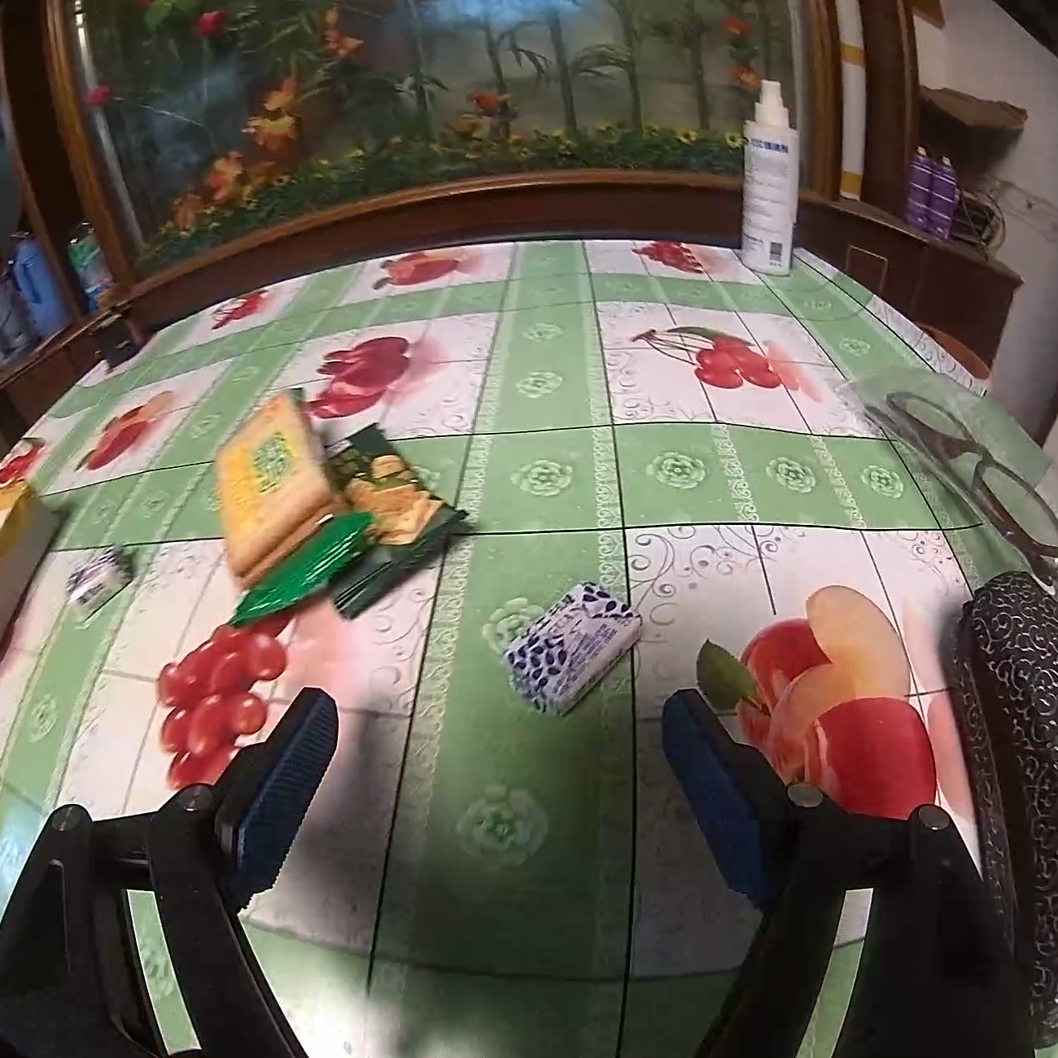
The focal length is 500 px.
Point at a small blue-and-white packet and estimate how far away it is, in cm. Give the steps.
Location: (572, 648)
Edge pixels: (520, 696), (618, 599)
Size in pixels = sqrt((618 - 520)**2 + (696 - 599)**2) = 138 px
Physical size ~ 3.6 cm
Distance = focal length * physical size / size in pixels = 500 * 3.6 / 138 = 13.0 cm
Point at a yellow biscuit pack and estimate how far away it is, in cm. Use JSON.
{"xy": [271, 489], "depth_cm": 16.2}
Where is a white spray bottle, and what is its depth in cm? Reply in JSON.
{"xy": [769, 180], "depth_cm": 25.5}
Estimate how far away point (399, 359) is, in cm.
26.7
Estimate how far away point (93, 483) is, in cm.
25.0
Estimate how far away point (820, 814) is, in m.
0.063
